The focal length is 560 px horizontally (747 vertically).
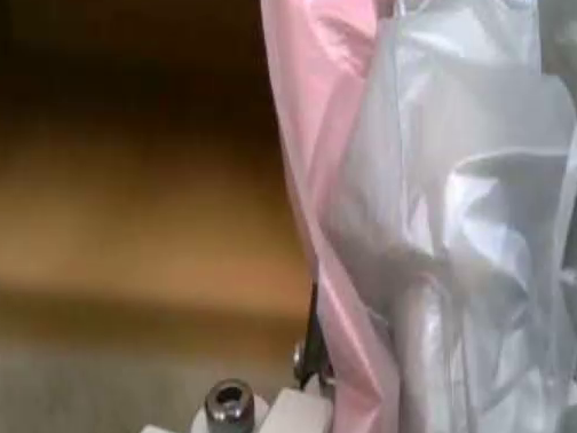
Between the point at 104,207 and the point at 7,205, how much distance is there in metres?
0.078

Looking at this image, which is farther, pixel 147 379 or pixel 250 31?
pixel 250 31

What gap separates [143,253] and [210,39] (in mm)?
245

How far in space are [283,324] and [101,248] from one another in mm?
162

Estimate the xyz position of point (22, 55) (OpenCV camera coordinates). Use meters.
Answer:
(-0.294, -0.134, 0.669)

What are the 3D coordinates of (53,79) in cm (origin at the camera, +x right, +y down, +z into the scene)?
(-25.2, -11.1, 64.5)

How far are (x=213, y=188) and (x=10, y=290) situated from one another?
18.2cm

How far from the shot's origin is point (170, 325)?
48.4 cm

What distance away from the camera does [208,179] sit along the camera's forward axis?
0.566 metres

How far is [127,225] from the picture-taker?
51.4 cm

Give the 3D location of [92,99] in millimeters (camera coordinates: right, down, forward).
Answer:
(-207, -94, 631)

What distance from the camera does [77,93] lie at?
0.634 metres

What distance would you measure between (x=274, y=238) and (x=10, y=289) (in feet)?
0.695

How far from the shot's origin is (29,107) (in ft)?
1.993

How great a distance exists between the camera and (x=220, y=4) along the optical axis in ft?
2.100

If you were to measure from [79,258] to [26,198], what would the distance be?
76 millimetres

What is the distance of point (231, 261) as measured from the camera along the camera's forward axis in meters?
0.498

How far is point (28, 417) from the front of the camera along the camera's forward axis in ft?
1.525

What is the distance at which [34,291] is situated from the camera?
0.467 m
